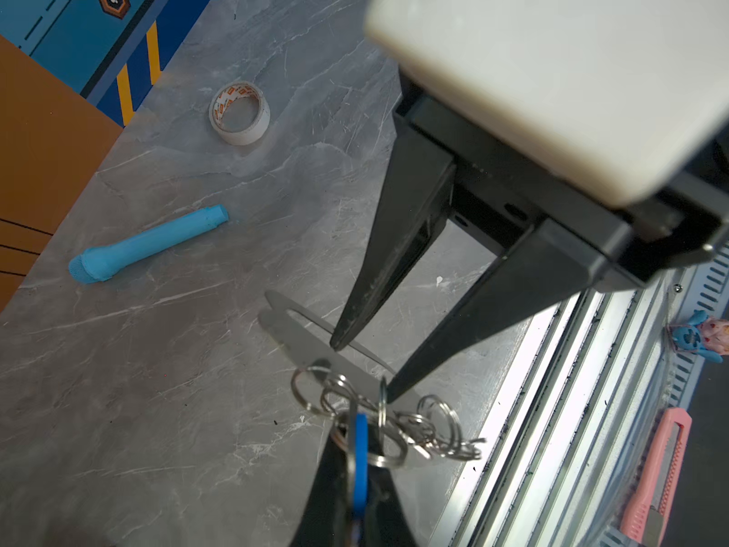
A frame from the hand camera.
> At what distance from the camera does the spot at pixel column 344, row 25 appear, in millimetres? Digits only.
506
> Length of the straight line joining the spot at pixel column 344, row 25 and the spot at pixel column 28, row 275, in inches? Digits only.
25.5
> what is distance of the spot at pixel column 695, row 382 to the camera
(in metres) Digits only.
0.374
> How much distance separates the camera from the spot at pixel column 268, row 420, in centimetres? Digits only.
40.5
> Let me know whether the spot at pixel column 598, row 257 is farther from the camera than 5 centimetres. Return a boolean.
true
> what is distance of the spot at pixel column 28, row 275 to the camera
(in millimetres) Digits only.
479
